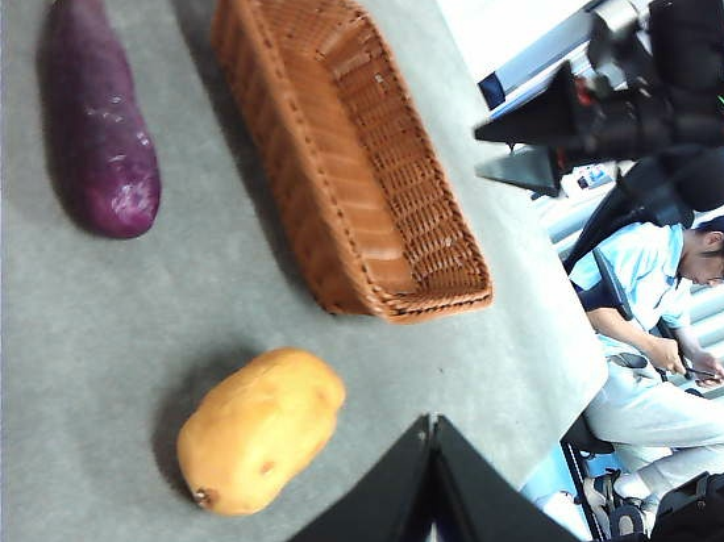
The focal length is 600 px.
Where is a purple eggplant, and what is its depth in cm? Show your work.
Pixel: (99, 125)
Edge pixels: (43, 127), (139, 111)
Apparent size = √((139 − 43)² + (127 − 111)²) = 97 px
Real size ≈ 4.8 cm
Distance from the camera = focal length × real size ÷ apparent size = 600 × 4.8 ÷ 97 = 29.7 cm
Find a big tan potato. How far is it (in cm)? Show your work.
Pixel: (257, 426)
Edge pixels: (193, 493), (324, 362)
Apparent size = √((324 − 193)² + (493 − 362)²) = 185 px
Real size ≈ 8.4 cm
Distance from the camera = focal length × real size ÷ apparent size = 600 × 8.4 ÷ 185 = 27.2 cm
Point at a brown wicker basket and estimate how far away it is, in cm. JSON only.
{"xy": [350, 157], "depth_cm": 52.0}
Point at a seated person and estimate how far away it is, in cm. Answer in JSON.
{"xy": [637, 267], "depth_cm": 179.8}
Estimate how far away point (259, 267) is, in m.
0.376
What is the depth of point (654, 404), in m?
1.617
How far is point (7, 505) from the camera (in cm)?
21.4
